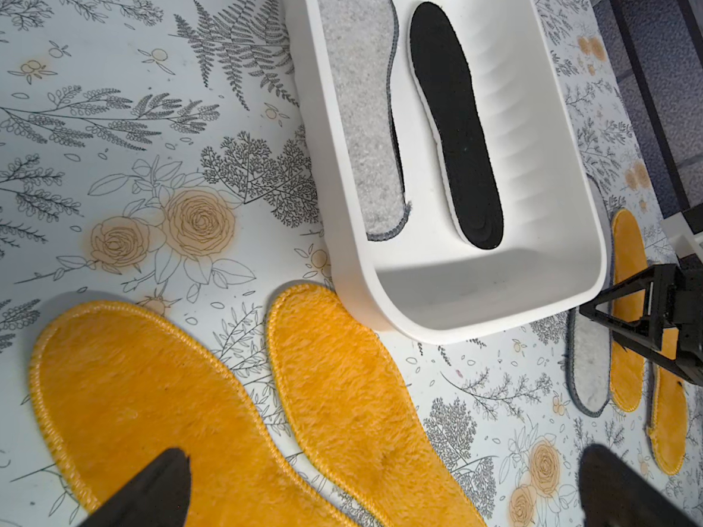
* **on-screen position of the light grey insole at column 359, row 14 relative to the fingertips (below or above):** above
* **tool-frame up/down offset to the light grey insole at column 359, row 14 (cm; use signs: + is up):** 9.2
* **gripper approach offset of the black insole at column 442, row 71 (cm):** 33.9
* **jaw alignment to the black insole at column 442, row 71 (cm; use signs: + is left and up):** -6.0, 4.7
